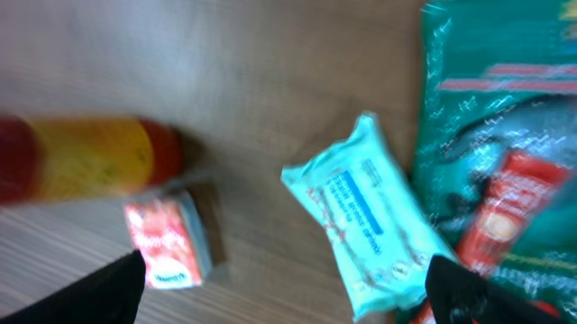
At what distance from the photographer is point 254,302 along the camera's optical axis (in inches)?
9.88

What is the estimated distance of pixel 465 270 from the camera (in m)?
0.078

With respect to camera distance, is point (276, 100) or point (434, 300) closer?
point (434, 300)

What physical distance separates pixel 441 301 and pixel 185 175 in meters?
0.218

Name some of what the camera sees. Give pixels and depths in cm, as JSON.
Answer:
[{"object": "light-blue packet", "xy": [370, 224], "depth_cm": 19.7}, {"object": "green bag", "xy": [488, 99], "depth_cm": 18.8}]

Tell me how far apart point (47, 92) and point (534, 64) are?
1.304 feet

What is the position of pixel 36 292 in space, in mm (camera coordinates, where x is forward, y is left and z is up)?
(295, 253, -134)

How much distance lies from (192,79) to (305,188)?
0.449ft

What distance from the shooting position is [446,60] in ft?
0.633

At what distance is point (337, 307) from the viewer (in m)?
0.238

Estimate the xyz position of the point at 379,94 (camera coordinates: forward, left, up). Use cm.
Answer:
(22.2, -7.1, 5.1)

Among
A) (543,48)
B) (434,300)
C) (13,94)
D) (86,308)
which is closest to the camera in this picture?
(86,308)

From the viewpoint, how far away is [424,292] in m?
0.197

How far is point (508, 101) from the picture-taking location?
18.5 centimetres

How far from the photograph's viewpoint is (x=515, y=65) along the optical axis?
18.4cm

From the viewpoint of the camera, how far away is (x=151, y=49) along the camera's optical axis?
255mm

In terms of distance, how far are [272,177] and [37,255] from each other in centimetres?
25.8
